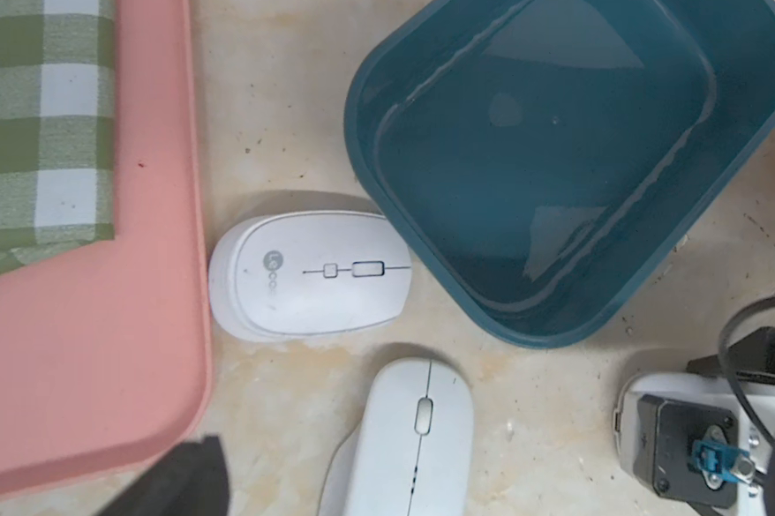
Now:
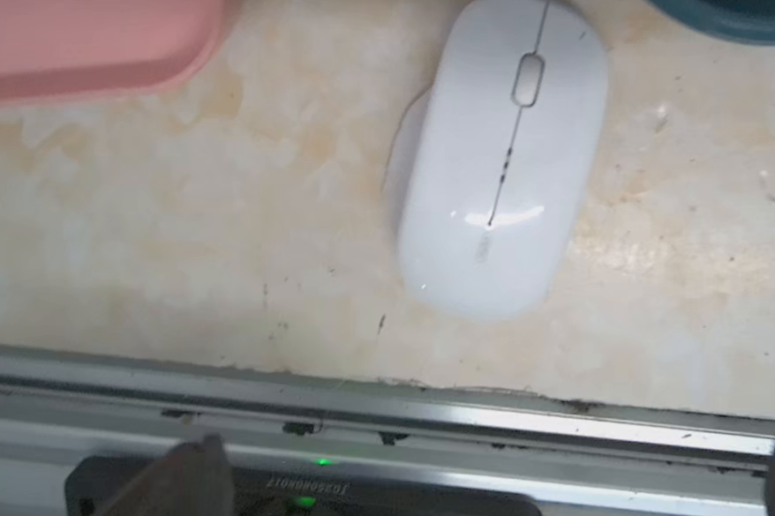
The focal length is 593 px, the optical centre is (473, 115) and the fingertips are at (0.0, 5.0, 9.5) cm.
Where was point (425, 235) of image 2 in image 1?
out of view
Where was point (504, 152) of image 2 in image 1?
[412, 471]
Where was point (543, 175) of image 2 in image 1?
[439, 486]
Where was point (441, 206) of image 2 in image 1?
out of view
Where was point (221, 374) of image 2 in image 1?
out of view
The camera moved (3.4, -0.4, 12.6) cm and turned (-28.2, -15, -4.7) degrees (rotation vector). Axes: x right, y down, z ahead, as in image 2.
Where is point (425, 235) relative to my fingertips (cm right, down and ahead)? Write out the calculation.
Same point in image 1: out of view, so can't triangulate
Depth ≈ 19.2 cm
Right of the camera ≈ -1.6 cm
Down from the camera ≈ 3.6 cm
Offset = (right, down, depth) - fingertips = (-1.6, 3.6, 19.2) - (0.0, 5.0, 9.5) = (-1.6, -1.4, 9.7) cm
Between the fingers? no
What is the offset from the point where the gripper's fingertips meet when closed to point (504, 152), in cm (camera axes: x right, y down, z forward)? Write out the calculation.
Same point in image 1: (412, 471)
Lens distortion: small
Without the rotation = (412, 471) rotated by (28.2, 15, 4.7) degrees = (555, 144)
Disparity in x = 555 - 504 = 51 px
Pixels from centre = 555 - 473 = 82 px
Depth = (focal length · move right - pixels from centre · move ahead) / disparity = (593 · 3.4 - 82 · 12.6) / 51 = (2016.2 - 1033.2) / 51 = 983 / 51 = 19.3 cm
Right of the camera = (x - centre x) · depth / focal length = (504 - 473) · 19.3 / 593 = 1.0 cm
Down from the camera = (y - centre y) · depth / focal length = (152 - 115) · 19.3 / 593 = 1.2 cm
Offset = (right, down, depth) - fingertips = (1.0, 1.2, 19.3) - (0.0, 5.0, 9.5) = (1.0, -3.8, 9.8) cm
Between the fingers? no
